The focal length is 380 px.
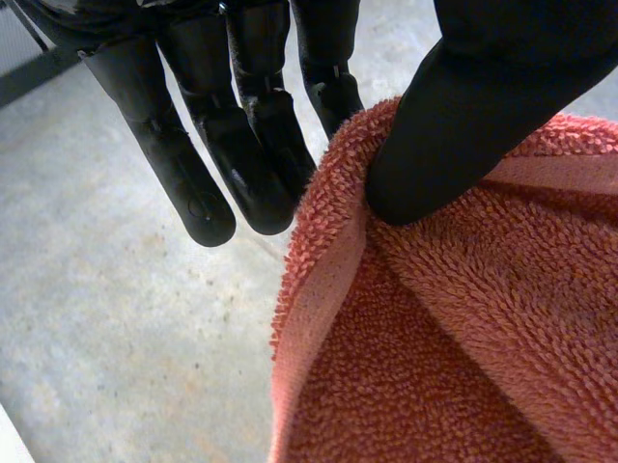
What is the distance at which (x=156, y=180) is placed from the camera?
37.46 inches

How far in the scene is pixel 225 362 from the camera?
28.24 inches

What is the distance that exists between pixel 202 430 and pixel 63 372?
0.307 meters

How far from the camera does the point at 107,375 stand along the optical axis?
0.720 meters

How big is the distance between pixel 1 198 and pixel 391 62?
1134mm

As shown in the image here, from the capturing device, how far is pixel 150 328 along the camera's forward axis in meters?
0.761

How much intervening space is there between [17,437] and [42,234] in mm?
440

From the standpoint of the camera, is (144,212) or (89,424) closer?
(89,424)

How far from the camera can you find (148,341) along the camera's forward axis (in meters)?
0.747

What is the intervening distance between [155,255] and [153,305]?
0.119 metres

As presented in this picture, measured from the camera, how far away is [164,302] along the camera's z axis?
2.582 feet

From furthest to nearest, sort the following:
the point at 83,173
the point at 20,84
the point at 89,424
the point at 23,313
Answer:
the point at 20,84, the point at 83,173, the point at 23,313, the point at 89,424

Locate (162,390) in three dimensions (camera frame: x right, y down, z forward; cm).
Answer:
(-27.3, 28.9, 70.0)

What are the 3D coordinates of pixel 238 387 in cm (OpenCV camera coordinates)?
(-13.0, 28.0, 69.3)

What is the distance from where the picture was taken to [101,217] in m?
0.909

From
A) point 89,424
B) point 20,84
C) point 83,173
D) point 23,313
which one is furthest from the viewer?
point 20,84

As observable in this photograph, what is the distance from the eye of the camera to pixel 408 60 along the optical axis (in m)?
1.131

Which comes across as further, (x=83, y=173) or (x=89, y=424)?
(x=83, y=173)

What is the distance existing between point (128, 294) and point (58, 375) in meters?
0.193

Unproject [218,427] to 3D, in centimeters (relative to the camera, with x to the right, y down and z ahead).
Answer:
(-16.0, 34.0, 66.2)

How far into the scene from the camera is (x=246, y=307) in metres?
0.768

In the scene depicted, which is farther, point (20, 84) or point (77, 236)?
point (20, 84)

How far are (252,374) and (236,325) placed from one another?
0.335 feet
